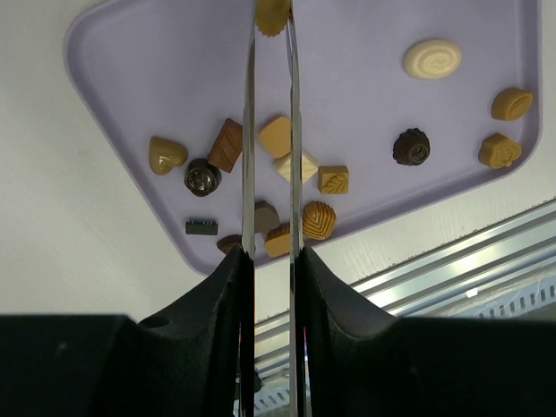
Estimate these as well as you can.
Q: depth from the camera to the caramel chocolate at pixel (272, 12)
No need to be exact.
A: Roughly 18 cm
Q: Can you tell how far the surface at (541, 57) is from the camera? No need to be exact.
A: Roughly 25 cm
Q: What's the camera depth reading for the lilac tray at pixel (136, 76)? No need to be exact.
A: Roughly 24 cm
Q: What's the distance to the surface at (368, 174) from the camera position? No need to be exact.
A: Roughly 29 cm
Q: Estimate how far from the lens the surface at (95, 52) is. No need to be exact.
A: Roughly 23 cm
